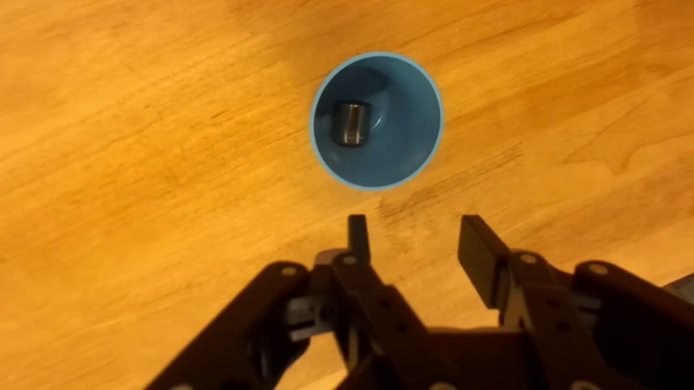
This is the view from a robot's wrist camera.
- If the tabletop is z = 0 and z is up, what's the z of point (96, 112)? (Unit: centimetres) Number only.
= 0.0
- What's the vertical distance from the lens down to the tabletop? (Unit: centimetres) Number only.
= 29.6
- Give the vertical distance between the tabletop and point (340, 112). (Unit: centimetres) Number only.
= 2.7
